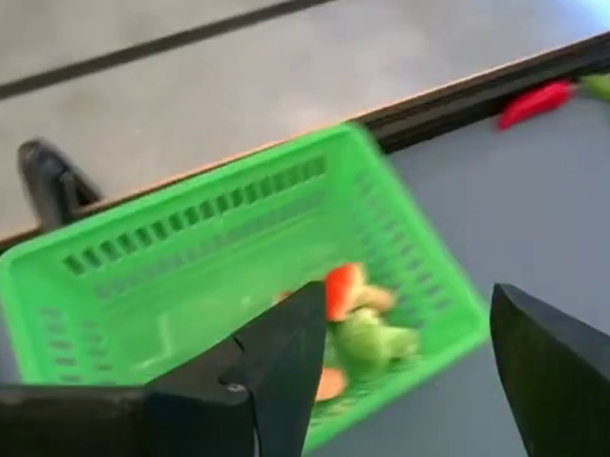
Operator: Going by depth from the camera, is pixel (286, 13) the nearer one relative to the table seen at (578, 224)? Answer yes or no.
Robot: no
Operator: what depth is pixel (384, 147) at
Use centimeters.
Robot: Its depth is about 26.6 centimetres.
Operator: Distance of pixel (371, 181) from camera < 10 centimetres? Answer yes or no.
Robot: no
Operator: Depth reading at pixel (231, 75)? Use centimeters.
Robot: The camera is 140.7 centimetres from pixel (231, 75).
